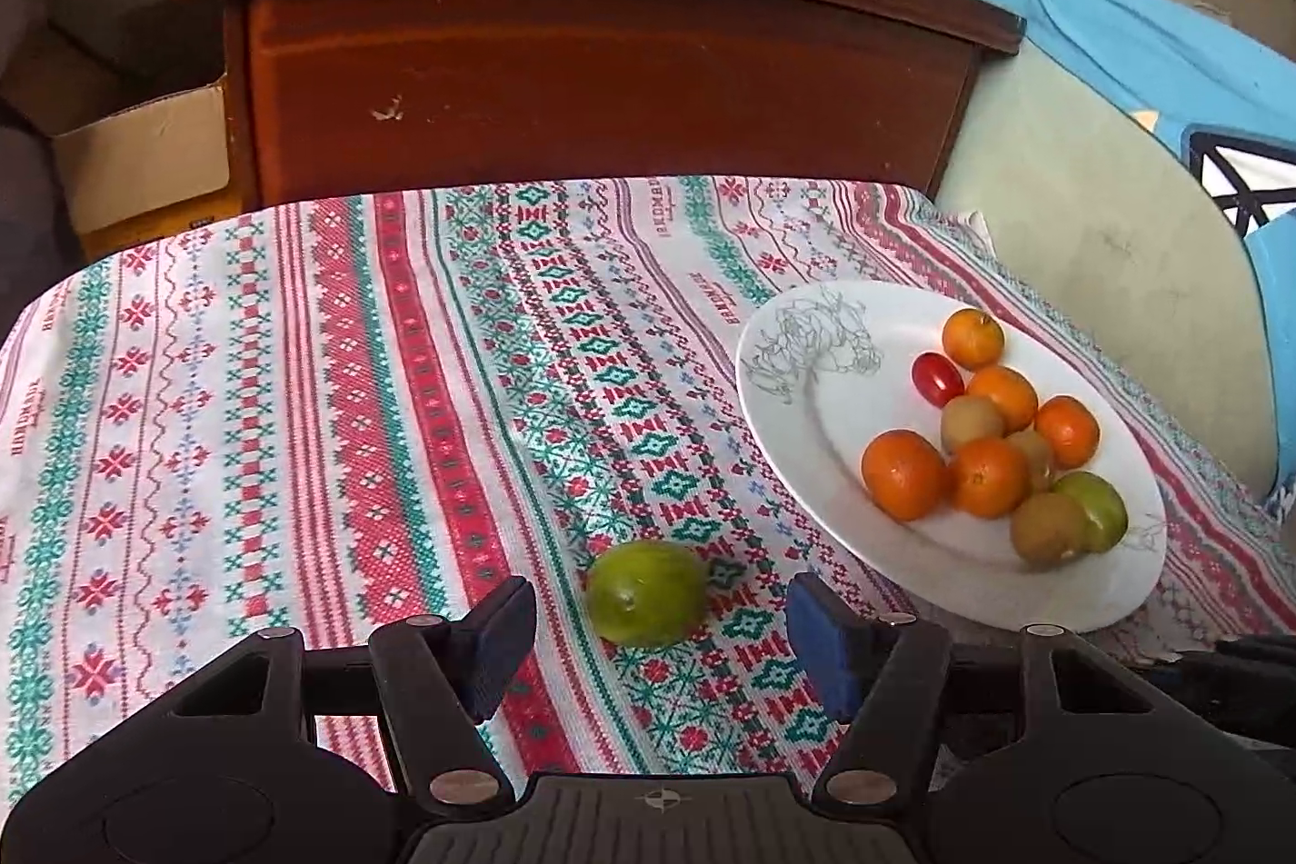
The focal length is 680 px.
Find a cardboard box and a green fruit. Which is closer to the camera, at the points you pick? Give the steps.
Cardboard box: at (145, 170), depth ≈ 30.4 cm
Green fruit: at (645, 588), depth ≈ 17.1 cm
Depths: 17.1 < 30.4
Answer: green fruit
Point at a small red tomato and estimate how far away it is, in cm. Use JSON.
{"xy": [938, 379], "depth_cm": 27.3}
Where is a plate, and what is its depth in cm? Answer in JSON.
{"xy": [822, 362], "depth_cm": 28.5}
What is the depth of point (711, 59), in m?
0.312
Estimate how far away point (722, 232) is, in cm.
36.0
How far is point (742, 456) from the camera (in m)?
0.241
